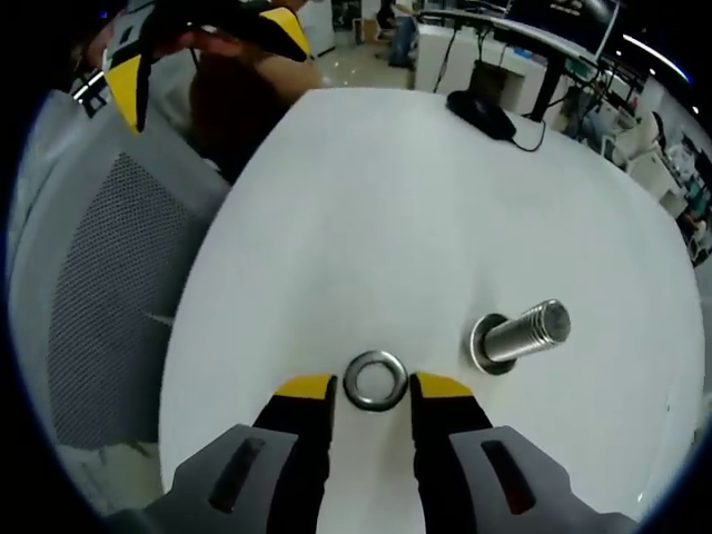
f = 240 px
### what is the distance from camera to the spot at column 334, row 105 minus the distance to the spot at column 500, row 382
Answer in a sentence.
In this image, the spot at column 334, row 105 is behind the spot at column 500, row 382 by roughly 0.151 meters.

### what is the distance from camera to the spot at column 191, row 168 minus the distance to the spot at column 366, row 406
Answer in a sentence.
In this image, the spot at column 191, row 168 is behind the spot at column 366, row 406 by roughly 0.050 meters.

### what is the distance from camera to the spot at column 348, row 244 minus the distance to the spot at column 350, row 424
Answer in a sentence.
In this image, the spot at column 348, row 244 is behind the spot at column 350, row 424 by roughly 0.051 meters.

